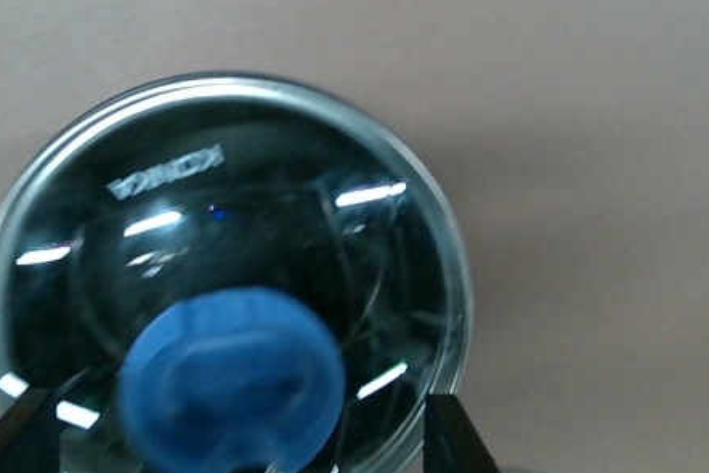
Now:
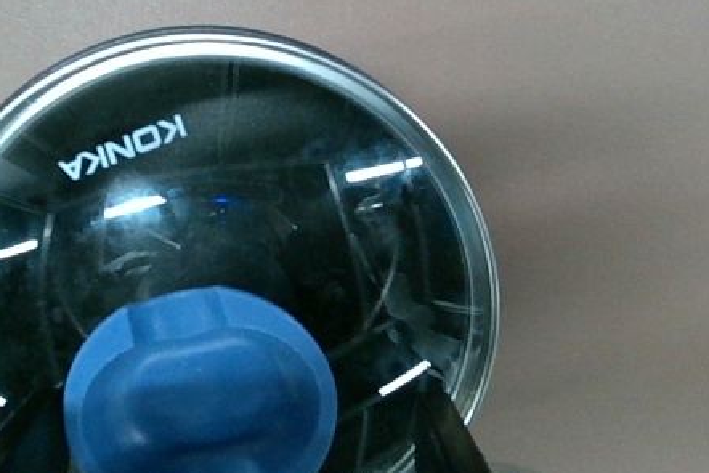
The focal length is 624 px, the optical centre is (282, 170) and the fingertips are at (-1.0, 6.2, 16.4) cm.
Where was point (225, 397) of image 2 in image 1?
[254, 380]
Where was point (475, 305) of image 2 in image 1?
[452, 314]
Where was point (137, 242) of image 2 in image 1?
[173, 250]
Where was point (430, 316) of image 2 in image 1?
[408, 325]
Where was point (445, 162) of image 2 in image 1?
[430, 193]
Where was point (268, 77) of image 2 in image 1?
[288, 118]
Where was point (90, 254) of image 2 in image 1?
[131, 261]
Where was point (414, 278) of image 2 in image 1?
[395, 291]
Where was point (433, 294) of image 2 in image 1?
[413, 305]
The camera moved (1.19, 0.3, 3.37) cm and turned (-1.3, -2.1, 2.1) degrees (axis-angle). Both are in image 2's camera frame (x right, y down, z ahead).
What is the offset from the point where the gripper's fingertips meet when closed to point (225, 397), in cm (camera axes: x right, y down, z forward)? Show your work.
Same point in image 1: (254, 380)
Lens distortion: small
Corrected for the turn = (254, 380) rotated by (1.3, 2.1, -2.1) degrees = (284, 365)
Disparity in x = 284 - 225 = 59 px
Pixels from centre = 284 - 282 = 2 px
Depth = (focal length * move right - pixels from centre * move ahead) / disparity = (624 * 1.19 - 2 * 3.37) / 59 = (742.56 - 6.74) / 59 = 735.82 / 59 = 12.5 cm
Right of the camera = (x - centre x) * depth / focal length = (225 - 282) * 12.5 / 624 = -1.1 cm
Down from the camera = (y - centre y) * depth / focal length = (397 - 170) * 12.5 / 624 = 4.5 cm
From the fingertips = (right, down, depth) - fingertips = (-1.1, 4.5, 12.5) - (-1.0, 6.2, 16.4) = (-0.1, -1.7, -3.9) cm
Is that point where the fingertips would close? no
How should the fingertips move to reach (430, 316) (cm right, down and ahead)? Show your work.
Same point in image 1: (408, 325)
Lens distortion: small, but the point shifts too little to triangulate reliably
Depth by eye: about 18.6 cm
Right of the camera = (x - centre x) * depth / focal length = (430 - 282) * 18.6 / 624 = 4.4 cm
Down from the camera = (y - centre y) * depth / focal length = (316 - 170) * 18.6 / 624 = 4.4 cm
From the fingertips = (right, down, depth) - fingertips = (4.4, 4.4, 18.6) - (-1.0, 6.2, 16.4) = (5.4, -1.8, 2.2) cm
Is that point where the fingertips would close? no
